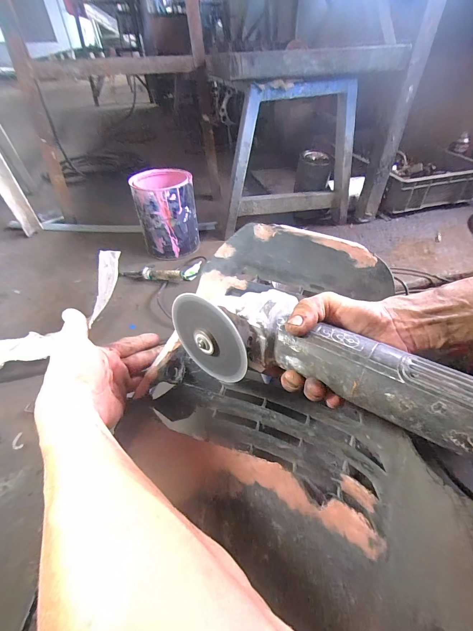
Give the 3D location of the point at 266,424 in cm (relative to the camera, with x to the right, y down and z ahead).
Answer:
(3.8, 13.8, 36.6)

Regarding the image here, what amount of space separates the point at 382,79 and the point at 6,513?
3.674ft

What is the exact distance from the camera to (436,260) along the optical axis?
0.789 metres

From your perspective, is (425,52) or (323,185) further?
(323,185)

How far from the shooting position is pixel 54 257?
85.1cm

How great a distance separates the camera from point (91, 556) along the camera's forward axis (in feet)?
0.342

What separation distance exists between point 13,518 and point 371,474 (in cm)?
45.9

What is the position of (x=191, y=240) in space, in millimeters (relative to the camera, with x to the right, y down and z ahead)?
(-126, -212, 810)

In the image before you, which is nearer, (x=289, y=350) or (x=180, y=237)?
(x=289, y=350)

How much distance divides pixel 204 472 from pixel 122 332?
1.305 feet

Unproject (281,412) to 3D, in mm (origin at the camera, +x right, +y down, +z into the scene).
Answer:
(56, 121, 358)

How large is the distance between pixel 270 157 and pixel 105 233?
753 mm

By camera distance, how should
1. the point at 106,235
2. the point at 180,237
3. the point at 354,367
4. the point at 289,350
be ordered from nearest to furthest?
the point at 354,367, the point at 289,350, the point at 180,237, the point at 106,235

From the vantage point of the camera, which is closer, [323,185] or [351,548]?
[351,548]

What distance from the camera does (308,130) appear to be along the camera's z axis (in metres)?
1.127

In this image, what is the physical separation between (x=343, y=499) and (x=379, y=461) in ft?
0.206

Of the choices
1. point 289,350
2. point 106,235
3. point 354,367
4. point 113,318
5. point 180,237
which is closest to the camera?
point 354,367

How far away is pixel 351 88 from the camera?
2.345 feet

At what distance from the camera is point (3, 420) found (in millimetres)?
482

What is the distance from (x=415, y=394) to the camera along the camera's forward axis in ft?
0.673

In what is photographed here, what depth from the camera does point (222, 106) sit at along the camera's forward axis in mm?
1457

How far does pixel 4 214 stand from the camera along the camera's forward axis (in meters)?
0.909

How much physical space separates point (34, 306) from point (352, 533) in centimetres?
77.4
